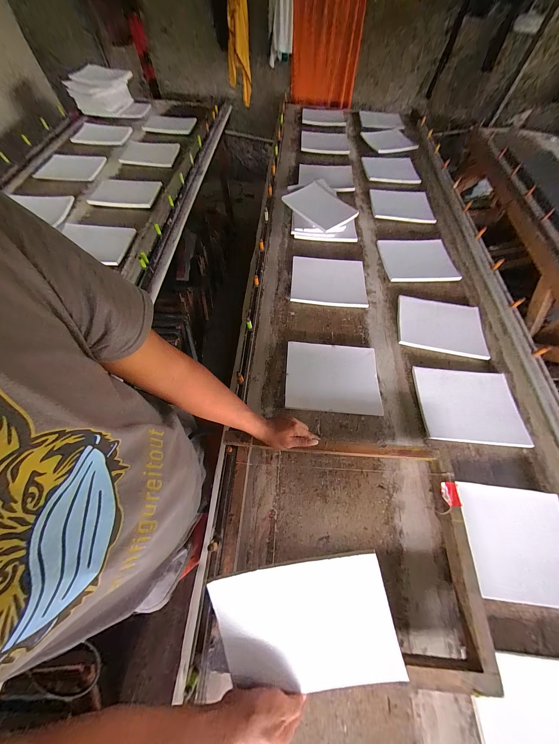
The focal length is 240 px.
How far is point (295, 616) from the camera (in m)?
0.36
